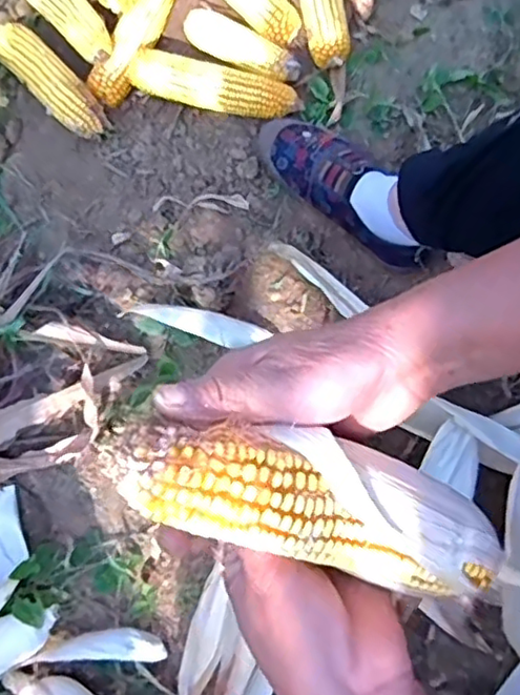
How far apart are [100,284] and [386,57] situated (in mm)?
457

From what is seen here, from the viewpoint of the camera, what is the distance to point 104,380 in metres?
0.764

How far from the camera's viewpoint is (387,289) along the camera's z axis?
0.795 metres

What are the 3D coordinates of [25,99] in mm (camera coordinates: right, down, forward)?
(-302, -321, 829)

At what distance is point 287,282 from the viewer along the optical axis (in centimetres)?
78.4

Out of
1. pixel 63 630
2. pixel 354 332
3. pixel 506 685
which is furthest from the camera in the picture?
pixel 63 630

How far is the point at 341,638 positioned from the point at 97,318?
22.05 inches

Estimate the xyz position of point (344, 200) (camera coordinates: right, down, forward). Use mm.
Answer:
(96, -168, 735)

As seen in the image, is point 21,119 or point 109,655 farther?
point 21,119

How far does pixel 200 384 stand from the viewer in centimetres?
29.5

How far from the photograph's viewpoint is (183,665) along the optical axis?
2.406 ft

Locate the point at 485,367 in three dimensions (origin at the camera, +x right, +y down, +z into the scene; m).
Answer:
(0.107, 0.009, 0.312)

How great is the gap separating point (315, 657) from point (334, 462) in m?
0.084

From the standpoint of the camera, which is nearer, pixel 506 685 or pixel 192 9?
pixel 506 685

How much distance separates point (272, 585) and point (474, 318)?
0.498 ft

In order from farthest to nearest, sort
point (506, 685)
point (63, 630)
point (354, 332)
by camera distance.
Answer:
point (63, 630)
point (506, 685)
point (354, 332)

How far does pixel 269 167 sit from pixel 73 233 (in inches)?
10.07

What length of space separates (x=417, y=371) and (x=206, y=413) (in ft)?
0.327

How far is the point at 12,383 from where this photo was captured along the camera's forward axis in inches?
30.47

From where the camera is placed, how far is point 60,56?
0.823 m

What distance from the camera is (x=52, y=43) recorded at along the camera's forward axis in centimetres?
82.8

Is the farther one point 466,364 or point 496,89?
point 496,89

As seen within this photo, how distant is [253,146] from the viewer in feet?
2.603
